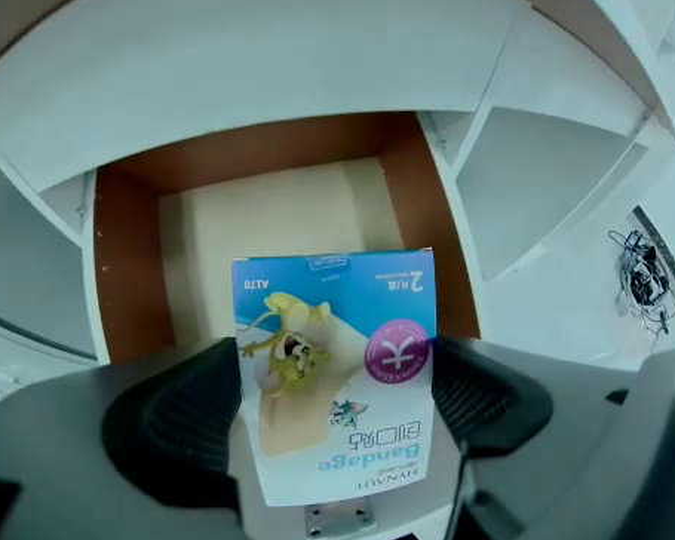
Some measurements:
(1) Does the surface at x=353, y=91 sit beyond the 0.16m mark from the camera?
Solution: no
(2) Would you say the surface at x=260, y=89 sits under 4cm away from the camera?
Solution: no
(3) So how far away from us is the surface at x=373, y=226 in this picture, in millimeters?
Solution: 261mm, roughly.
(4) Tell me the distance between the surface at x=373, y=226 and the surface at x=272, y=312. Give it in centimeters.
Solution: 20.3cm or so.
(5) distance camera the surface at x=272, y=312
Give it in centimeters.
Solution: I'd say 8.2cm.
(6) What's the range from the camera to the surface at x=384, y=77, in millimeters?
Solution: The surface at x=384, y=77 sits about 90mm away.
